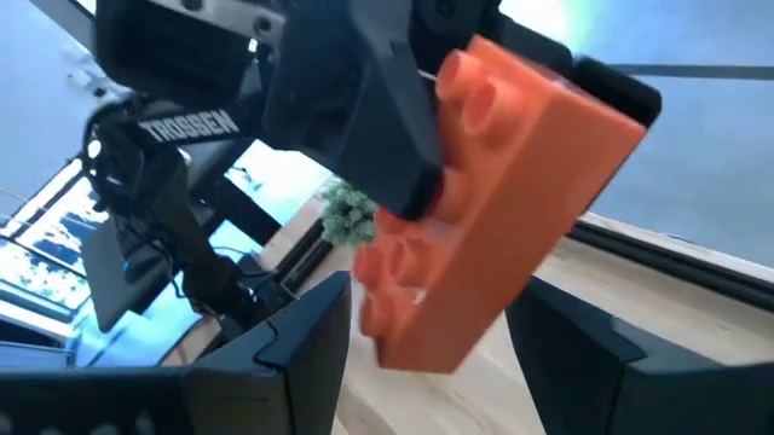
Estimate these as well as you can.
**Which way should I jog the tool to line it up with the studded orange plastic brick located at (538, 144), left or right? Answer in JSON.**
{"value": "right"}

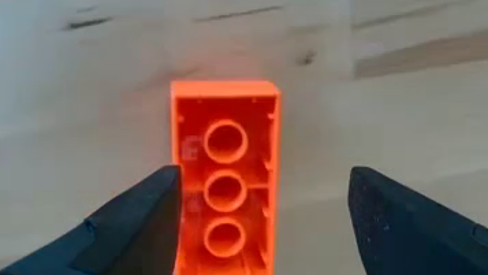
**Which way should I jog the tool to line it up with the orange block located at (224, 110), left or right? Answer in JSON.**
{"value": "left"}

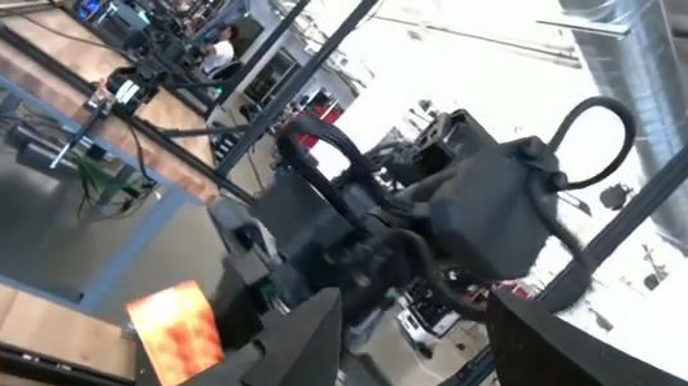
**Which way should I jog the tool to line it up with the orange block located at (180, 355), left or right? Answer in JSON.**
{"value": "left"}

